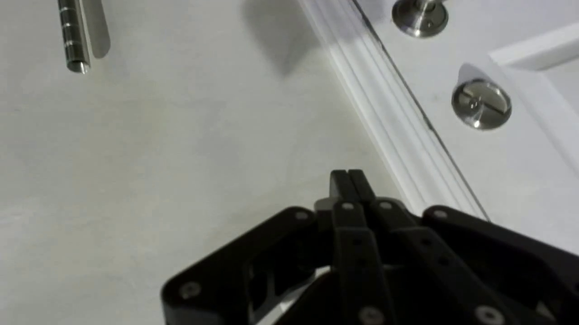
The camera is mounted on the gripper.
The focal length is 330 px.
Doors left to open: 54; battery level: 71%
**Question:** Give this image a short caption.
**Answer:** Black gripper near a white door

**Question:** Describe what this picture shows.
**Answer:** A black gripper is in front of a pale surface and a white panelled door with round silver metal fittings, and a shiny ringed metal rod is at the upper left.

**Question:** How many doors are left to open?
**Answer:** There are 54 doors left to open.

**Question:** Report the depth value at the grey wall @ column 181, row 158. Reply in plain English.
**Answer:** The distance from the camera to the grey wall @ column 181, row 158 is 36.2cm.

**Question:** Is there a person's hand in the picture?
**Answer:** No, there is no hand in the picture.

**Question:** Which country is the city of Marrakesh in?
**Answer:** Morocco

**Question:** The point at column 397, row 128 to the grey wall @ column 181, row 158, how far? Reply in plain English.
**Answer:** The estimated distance from the grey wall @ column 181, row 158 to the point at column 397, row 128 is 24.8cm.

